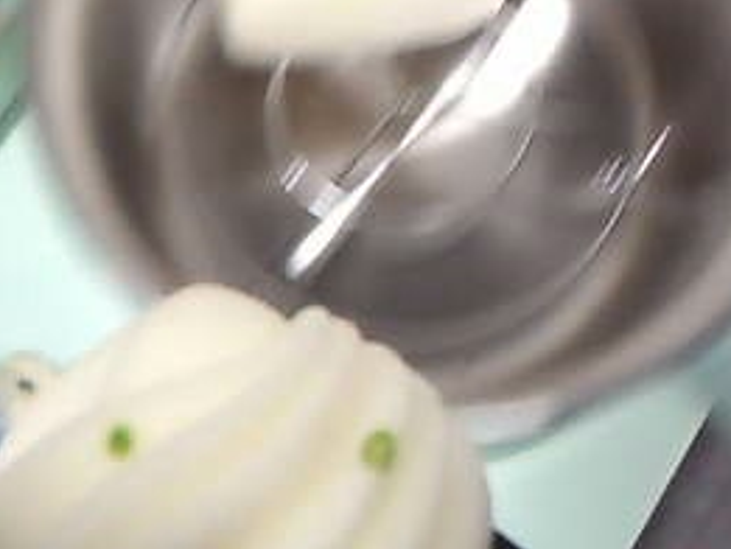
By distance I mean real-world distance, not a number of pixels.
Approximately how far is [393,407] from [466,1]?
17.0cm

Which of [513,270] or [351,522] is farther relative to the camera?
[513,270]

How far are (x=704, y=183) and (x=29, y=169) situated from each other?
160mm

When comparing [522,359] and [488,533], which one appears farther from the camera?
[522,359]

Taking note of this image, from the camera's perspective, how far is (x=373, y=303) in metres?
0.267

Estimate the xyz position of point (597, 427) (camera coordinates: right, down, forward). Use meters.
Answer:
(0.054, 0.036, 0.308)

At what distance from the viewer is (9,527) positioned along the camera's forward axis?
0.102 m

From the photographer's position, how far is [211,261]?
255 mm

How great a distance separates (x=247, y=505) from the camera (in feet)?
0.324

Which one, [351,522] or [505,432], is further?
[505,432]

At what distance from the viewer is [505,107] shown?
0.930 feet

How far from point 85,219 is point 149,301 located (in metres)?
0.020

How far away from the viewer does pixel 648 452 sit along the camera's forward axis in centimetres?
30.7

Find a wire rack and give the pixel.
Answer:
(421, 138)

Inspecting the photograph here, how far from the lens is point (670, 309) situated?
23.2 centimetres

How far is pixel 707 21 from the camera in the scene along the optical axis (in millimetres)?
264

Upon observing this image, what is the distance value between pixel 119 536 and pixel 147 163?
0.165 meters

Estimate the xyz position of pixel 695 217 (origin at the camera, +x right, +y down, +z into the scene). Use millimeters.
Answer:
(63, -11, 256)
